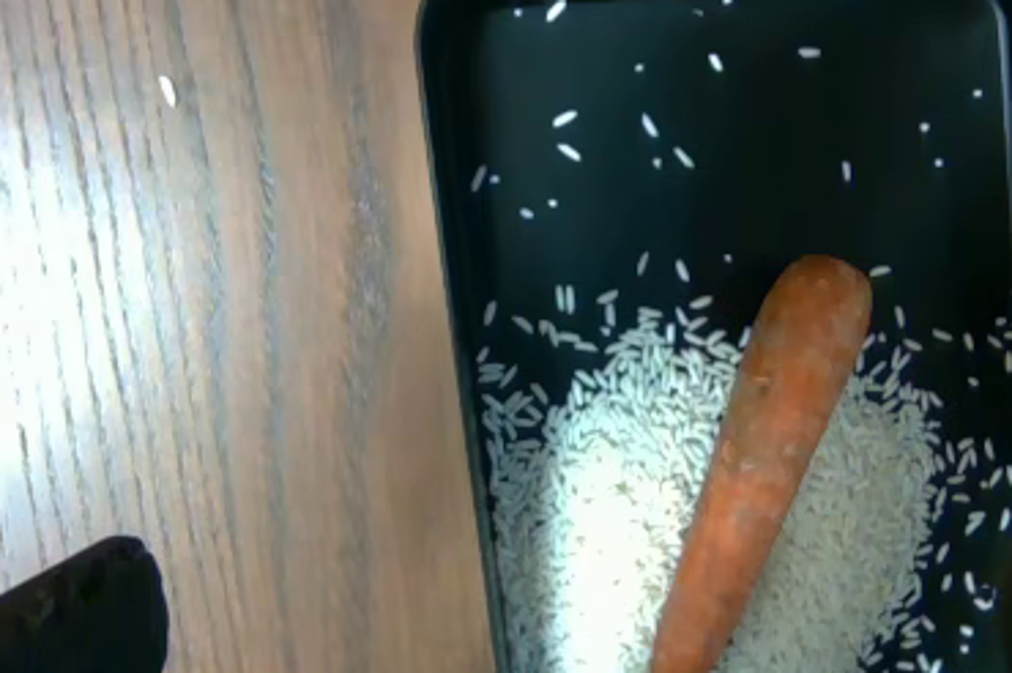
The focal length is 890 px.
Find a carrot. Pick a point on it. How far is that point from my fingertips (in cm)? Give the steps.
Where the fingertips would meet: at (563, 582), depth ≈ 9.5 cm
Carrot: at (813, 321), depth ≈ 22.2 cm
Ahead = object depth - fingertip depth = 22.2 - 9.5 = 12.7 cm
Right of the fingertips ≈ 6.1 cm
Down from the fingertips ≈ -2.0 cm
Total distance = sqrt(ahead^2 + right^2 + down^2) = sqrt(12.7^2 + 6.1^2 + (-2.0)^2) = 14.2 cm
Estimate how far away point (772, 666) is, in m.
0.26
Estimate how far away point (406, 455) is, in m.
0.23
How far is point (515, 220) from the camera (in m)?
0.23
